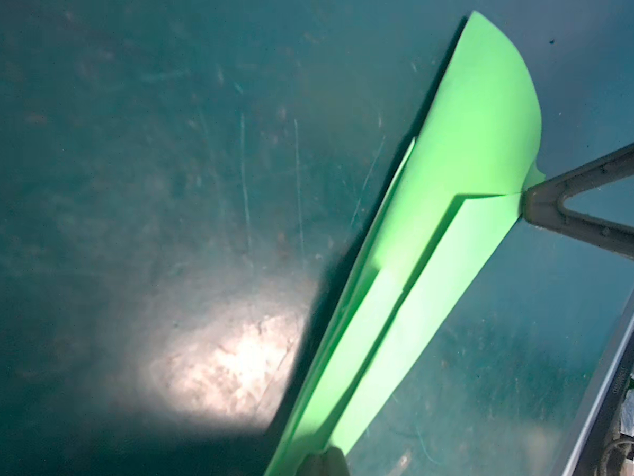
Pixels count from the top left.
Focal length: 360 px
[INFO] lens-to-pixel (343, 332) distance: 10.0 cm.
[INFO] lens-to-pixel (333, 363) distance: 9.8 cm.
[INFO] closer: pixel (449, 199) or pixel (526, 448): Pixel (449, 199).
